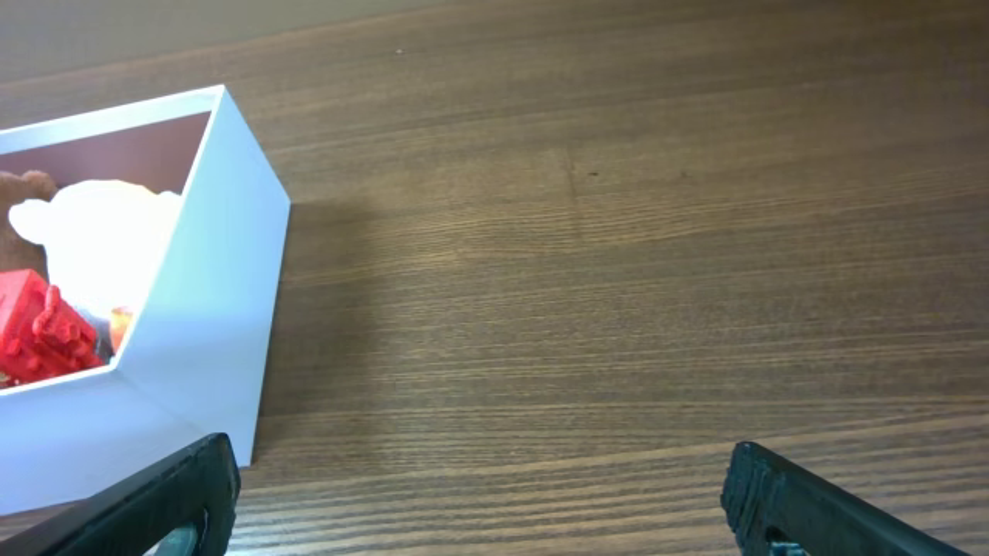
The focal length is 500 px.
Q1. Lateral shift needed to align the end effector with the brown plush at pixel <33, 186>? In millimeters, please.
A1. left 263 mm

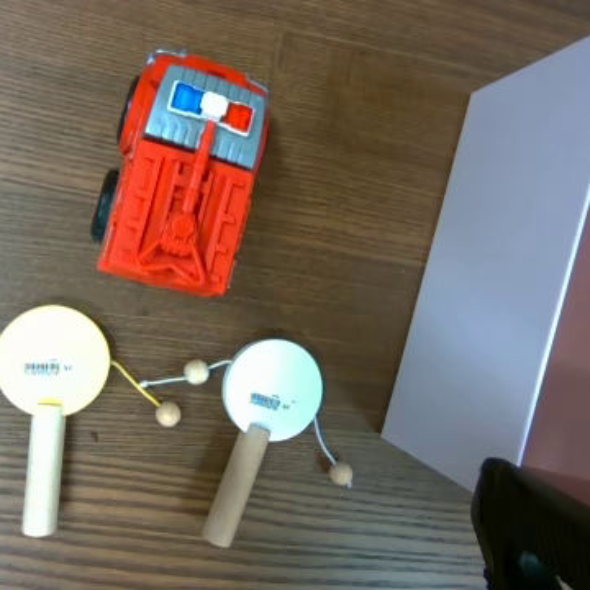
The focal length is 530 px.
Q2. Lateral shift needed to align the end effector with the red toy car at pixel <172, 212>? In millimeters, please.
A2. left 17 mm

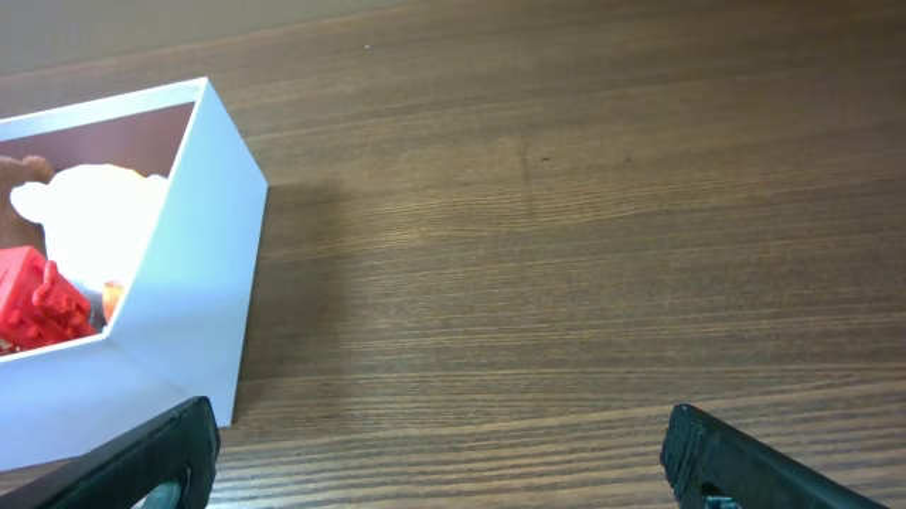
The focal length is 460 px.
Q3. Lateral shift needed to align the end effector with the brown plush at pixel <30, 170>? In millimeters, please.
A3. left 260 mm

